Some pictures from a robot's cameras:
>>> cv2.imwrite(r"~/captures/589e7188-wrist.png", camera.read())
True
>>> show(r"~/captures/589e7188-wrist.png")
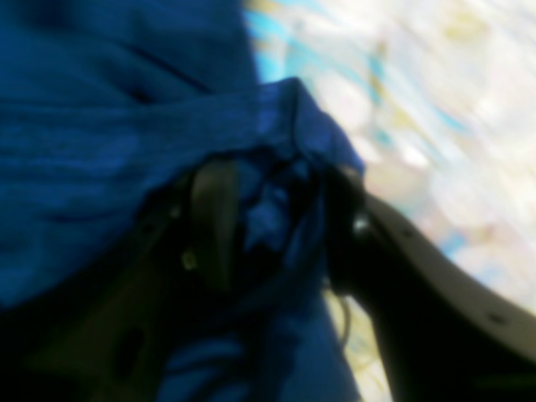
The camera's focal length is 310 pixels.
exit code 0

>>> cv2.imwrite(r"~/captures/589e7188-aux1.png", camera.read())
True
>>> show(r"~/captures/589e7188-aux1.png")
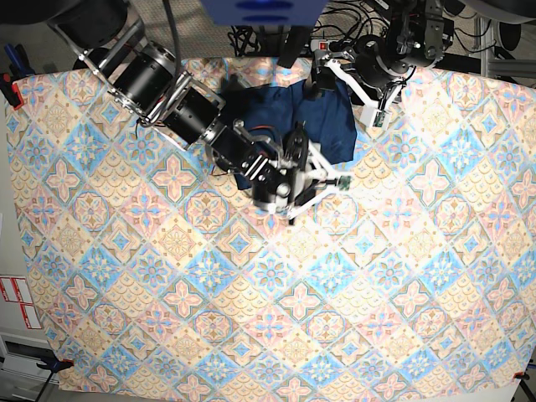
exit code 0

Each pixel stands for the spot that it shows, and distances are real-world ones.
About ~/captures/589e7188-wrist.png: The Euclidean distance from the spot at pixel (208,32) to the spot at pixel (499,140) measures 0.128 m.
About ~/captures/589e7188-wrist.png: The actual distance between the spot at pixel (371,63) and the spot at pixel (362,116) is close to 0.020 m.
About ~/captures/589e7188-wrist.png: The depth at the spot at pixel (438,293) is 0.058 m.
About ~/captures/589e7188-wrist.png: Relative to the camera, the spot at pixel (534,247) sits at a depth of 0.157 m.
